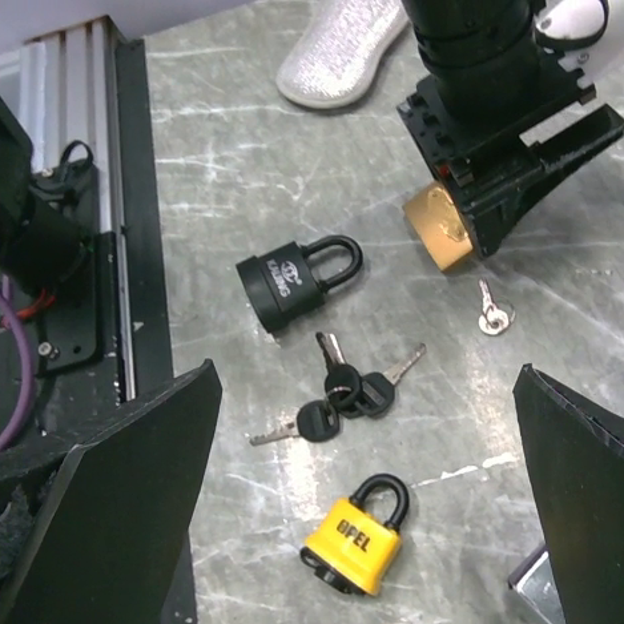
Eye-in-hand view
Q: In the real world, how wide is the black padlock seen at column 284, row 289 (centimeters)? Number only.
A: 5.1
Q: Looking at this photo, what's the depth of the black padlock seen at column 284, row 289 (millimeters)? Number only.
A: 367
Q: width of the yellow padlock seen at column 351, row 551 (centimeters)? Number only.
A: 4.5
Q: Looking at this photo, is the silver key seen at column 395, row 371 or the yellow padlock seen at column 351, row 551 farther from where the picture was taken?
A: silver key
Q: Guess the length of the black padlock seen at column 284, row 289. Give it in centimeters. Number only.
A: 8.9
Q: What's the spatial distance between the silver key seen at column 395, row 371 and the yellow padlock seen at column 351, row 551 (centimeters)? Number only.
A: 11.8
